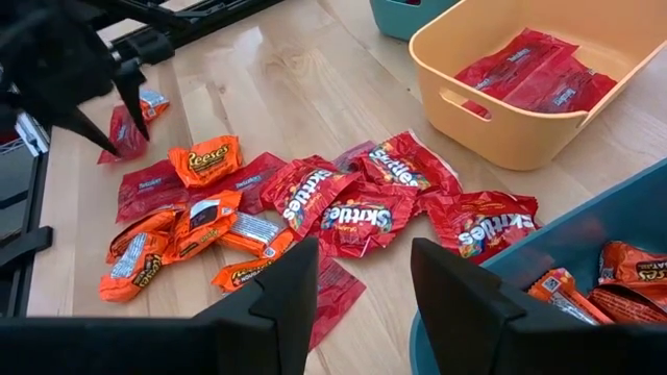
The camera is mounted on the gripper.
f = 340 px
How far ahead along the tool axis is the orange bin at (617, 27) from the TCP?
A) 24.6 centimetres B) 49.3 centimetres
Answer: A) 24.6 centimetres
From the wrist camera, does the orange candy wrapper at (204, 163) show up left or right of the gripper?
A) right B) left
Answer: B) left
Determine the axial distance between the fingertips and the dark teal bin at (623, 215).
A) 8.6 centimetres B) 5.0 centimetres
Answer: A) 8.6 centimetres
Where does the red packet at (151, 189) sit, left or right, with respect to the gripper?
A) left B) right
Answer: A) left
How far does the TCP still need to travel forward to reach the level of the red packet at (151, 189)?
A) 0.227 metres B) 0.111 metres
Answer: A) 0.227 metres
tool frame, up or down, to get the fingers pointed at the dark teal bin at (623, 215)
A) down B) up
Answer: A) down
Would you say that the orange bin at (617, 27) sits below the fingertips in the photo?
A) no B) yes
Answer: A) no
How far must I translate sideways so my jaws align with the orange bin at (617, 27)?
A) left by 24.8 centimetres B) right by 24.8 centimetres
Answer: B) right by 24.8 centimetres
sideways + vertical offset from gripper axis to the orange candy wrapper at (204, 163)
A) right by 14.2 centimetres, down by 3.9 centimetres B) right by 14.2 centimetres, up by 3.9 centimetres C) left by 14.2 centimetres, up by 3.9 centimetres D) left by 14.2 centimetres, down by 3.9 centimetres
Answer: D) left by 14.2 centimetres, down by 3.9 centimetres
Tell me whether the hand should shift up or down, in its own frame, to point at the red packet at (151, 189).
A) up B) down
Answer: B) down
